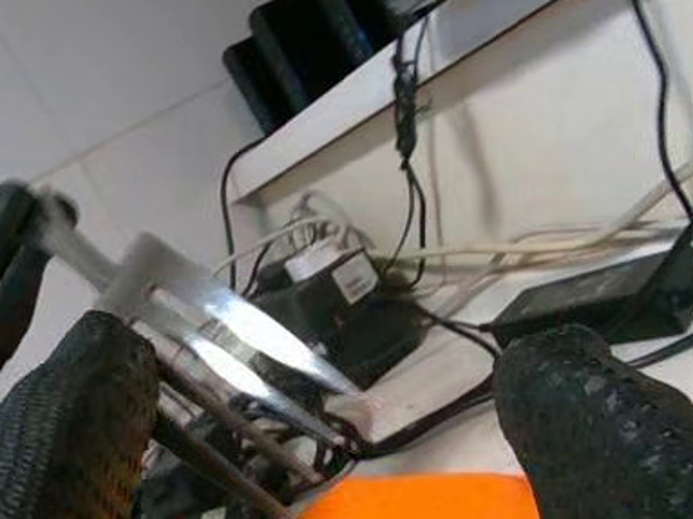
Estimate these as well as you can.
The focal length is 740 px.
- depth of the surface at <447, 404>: 19.4 inches.
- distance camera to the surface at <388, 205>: 27.8 inches.
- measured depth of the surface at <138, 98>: 33.8 inches.
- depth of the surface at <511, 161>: 22.1 inches.
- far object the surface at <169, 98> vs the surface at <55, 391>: The surface at <169, 98>.
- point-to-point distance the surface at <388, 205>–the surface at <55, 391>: 25.3 inches.
